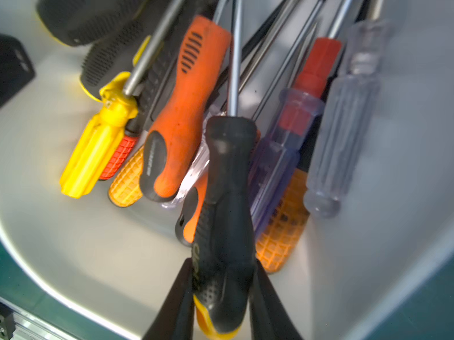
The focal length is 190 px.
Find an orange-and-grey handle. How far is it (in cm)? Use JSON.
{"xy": [178, 119], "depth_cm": 9.3}
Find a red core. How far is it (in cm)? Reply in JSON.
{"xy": [291, 128], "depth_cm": 9.2}
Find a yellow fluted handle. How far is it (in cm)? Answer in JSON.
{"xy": [97, 143], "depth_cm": 11.1}
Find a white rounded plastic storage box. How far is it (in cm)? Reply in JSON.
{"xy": [58, 239], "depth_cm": 11.6}
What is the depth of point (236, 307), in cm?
7.0
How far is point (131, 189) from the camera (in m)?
0.128
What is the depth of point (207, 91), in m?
0.086
